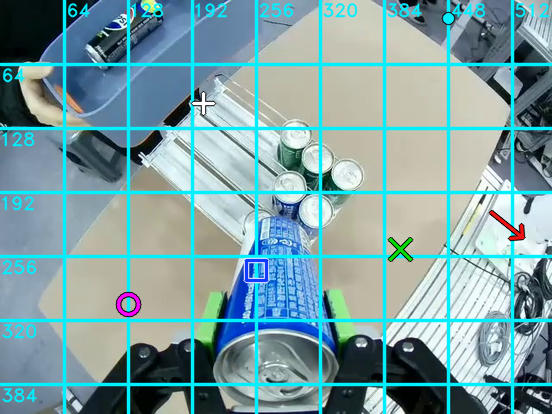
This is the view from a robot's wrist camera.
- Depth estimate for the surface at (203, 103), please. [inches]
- 25.3 inches
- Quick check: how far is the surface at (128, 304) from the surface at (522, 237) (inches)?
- 37.2 inches
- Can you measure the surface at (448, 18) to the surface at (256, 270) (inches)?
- 105.9 inches
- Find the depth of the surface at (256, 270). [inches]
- 5.5 inches
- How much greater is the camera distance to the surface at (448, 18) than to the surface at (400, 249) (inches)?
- 50.4 inches
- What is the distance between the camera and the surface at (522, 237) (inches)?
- 24.5 inches
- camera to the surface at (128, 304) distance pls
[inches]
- 21.9 inches
